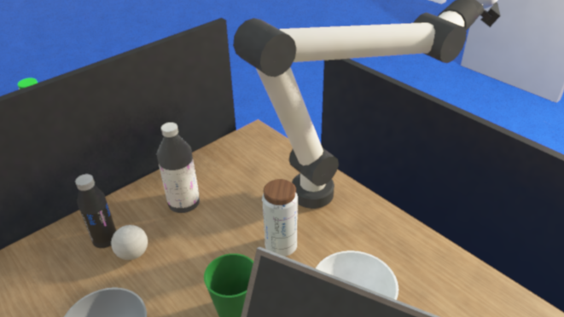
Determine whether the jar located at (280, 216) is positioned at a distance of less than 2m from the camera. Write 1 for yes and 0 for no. 1
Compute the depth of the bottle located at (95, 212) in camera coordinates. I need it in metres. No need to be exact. That's 0.92m.
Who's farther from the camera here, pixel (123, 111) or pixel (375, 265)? Pixel (123, 111) is deeper.
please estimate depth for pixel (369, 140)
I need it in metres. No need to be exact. It's roughly 1.42m from the lens.
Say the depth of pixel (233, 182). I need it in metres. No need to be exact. The depth is 1.13m.
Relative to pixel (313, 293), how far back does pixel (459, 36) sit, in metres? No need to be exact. Estimated 0.18m.
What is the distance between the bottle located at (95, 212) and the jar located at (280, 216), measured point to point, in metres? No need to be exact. Close to 0.35m.
